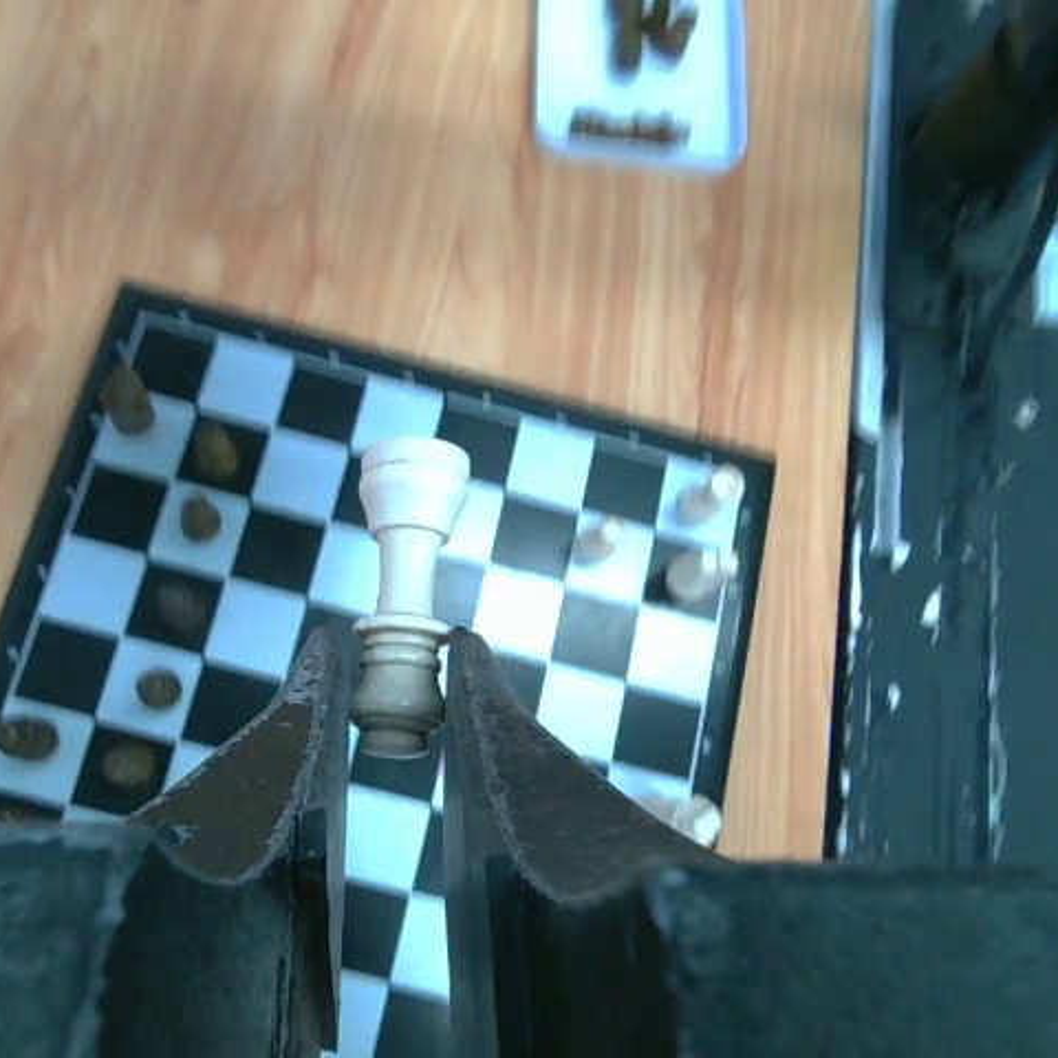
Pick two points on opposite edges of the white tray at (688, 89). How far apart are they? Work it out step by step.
Real size ~ 10.3 cm
Edges: (536, 87), (743, 87)
Apparent size = 743 - 536 = 207 px
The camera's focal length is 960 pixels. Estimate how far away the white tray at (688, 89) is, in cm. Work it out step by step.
Distance = focal length * real size / apparent size = 960 * 10.3 / 207 = 47.8 cm
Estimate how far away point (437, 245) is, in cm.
42.6
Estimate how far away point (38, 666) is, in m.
0.351
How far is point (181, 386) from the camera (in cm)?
38.2
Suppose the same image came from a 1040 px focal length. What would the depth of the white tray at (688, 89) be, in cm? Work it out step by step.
Distance = focal length * real size / apparent size = 1040 * 10.3 / 207 = 51.7 cm
